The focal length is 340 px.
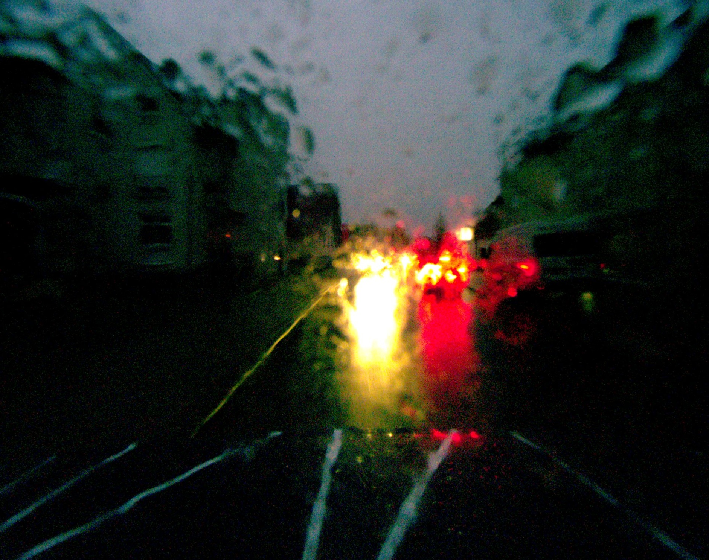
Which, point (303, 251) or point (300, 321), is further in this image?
point (303, 251)

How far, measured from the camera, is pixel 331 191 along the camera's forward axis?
3396 cm

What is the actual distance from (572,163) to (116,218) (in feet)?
73.4

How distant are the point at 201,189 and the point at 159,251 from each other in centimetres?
371

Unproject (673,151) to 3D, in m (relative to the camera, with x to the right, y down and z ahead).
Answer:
(9.86, -3.98, 10.85)

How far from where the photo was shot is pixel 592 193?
14870 millimetres

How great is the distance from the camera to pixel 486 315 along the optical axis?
966 centimetres

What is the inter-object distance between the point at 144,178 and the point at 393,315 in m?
14.1

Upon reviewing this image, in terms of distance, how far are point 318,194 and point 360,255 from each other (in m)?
13.7

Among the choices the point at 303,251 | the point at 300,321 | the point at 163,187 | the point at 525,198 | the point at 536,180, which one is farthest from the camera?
the point at 303,251

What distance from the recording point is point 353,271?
3241cm

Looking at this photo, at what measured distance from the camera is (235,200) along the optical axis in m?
18.9

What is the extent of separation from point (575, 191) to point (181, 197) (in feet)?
61.1

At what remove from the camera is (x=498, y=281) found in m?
14.1

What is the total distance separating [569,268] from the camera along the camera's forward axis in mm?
10357

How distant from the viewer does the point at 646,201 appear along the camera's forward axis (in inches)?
475

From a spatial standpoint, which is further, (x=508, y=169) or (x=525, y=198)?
(x=508, y=169)

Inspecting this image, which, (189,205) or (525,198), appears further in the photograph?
(525,198)

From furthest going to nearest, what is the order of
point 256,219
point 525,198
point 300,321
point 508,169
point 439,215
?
point 439,215
point 508,169
point 525,198
point 256,219
point 300,321

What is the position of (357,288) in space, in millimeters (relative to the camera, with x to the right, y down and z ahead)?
(138, 402, 17023)

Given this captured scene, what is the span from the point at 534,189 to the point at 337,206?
68.8 feet

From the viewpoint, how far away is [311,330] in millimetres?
7928

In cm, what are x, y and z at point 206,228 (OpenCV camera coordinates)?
(-758, -263, 1703)
